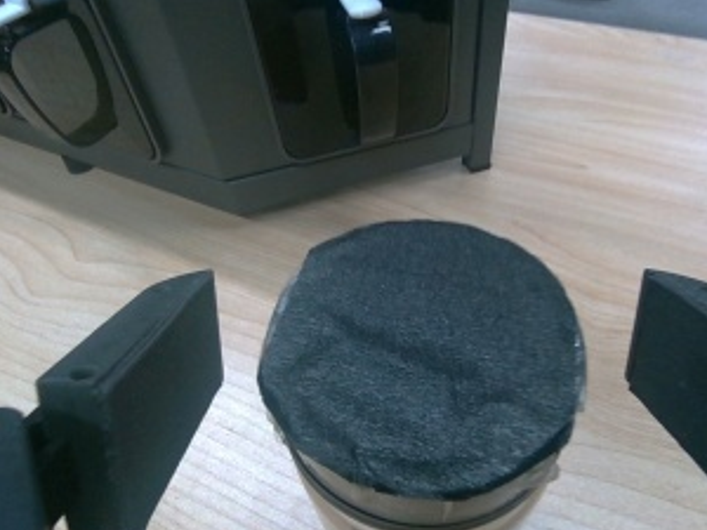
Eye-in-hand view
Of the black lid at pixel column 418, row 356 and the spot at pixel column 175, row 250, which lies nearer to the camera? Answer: The black lid at pixel column 418, row 356
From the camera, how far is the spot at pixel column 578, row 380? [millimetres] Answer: 102mm
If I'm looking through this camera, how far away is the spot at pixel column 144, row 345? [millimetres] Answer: 74mm
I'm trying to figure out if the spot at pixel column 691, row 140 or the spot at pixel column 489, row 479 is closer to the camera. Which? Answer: The spot at pixel column 489, row 479
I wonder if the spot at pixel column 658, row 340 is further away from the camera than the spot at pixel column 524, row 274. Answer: No
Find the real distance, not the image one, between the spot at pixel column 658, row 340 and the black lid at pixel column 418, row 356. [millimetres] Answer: 46mm
